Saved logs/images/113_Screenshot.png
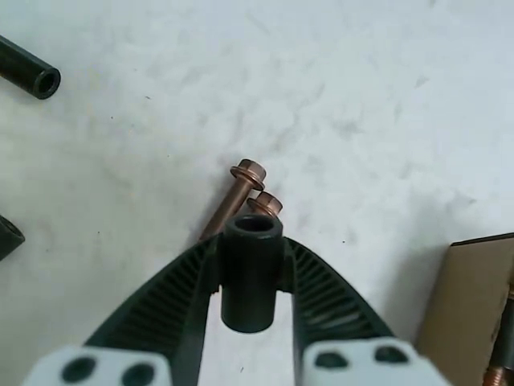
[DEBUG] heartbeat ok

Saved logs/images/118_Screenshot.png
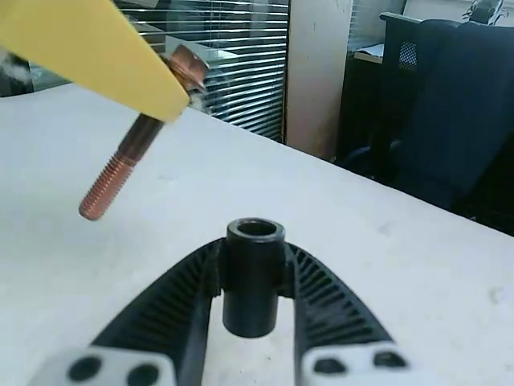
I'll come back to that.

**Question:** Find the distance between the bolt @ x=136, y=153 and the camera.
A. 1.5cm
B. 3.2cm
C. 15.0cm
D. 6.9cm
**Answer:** C

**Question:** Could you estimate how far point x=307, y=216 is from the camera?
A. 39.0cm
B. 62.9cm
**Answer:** A

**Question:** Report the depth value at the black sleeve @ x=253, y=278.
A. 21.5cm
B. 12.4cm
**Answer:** B

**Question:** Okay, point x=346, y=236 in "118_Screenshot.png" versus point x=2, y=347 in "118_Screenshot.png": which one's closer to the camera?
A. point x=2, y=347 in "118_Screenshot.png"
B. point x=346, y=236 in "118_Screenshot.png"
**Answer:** A

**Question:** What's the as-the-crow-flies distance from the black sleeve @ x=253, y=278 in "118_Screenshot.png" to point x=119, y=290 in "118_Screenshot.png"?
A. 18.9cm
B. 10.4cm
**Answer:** A

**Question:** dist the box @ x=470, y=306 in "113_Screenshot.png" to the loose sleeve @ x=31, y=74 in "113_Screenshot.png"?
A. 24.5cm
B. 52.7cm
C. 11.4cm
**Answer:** A

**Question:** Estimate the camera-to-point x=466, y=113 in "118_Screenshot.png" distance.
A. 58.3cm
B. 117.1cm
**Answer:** A

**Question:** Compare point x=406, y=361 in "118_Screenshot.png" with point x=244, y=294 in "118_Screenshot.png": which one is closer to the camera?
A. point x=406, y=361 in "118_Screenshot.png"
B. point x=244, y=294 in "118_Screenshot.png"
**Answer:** A

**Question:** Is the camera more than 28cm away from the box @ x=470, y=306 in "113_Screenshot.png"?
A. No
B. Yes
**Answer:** A

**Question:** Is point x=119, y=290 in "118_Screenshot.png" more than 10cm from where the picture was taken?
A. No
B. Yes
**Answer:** B

